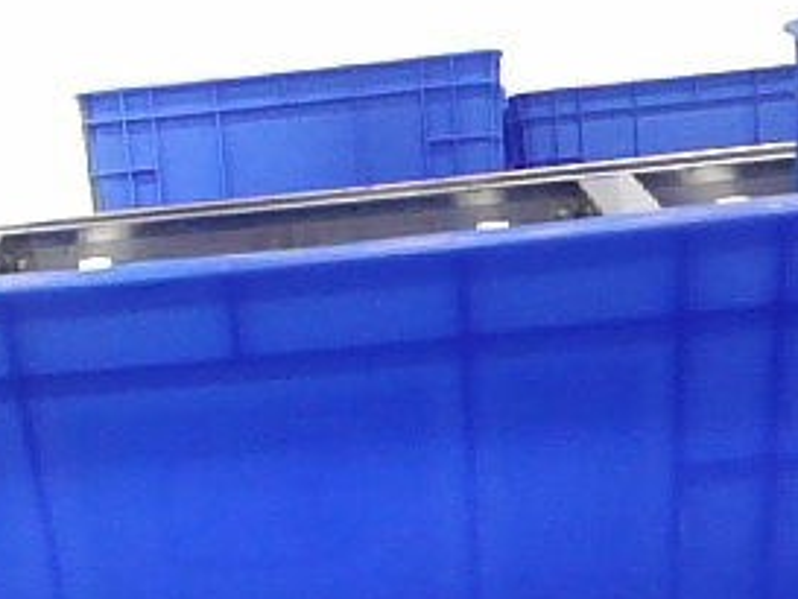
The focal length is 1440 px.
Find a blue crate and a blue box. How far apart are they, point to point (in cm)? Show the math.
Blue crate: pixel (425, 118), depth ~ 147.6 cm
Blue box: pixel (697, 571), depth ~ 46.9 cm
Gap in the image plane ~ 40.7 cm
Depth gap = 147.6 - 46.9 = 100.7 cm
Distance = sqrt(gap in the image plane**2 + depth gap**2) = sqrt(40.7**2 + 100.7**2) = 108.6 cm
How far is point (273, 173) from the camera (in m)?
1.503
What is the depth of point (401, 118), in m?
1.477
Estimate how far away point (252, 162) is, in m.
1.499
